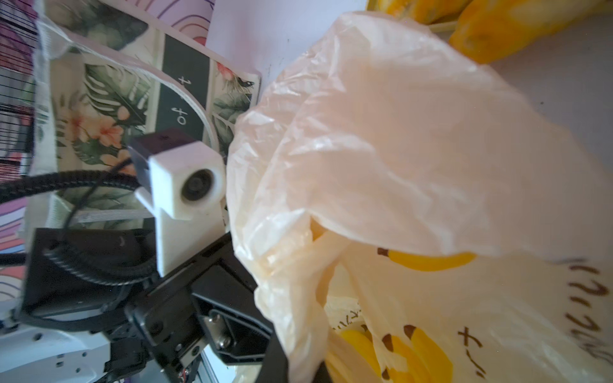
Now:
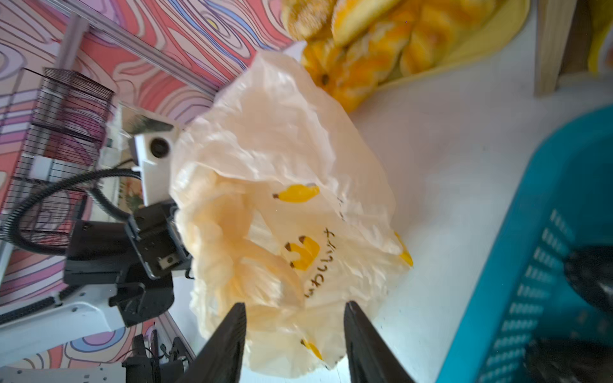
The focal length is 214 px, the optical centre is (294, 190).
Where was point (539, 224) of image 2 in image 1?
out of view
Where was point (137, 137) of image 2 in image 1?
moved
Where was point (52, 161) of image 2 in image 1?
out of view
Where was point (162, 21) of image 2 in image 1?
out of view
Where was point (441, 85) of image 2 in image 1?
out of view
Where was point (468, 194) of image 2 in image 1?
out of view
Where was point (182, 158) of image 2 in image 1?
moved
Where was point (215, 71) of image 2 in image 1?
out of view
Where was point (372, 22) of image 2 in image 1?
out of view
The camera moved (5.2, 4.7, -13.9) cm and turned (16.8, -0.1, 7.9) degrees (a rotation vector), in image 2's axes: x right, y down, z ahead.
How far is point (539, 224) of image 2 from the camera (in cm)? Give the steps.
Same point in image 1: out of view, so can't triangulate
Estimated depth: about 10.8 cm
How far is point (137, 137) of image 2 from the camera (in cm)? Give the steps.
Same point in image 1: it moved, so can't triangulate
Estimated depth: about 22.6 cm
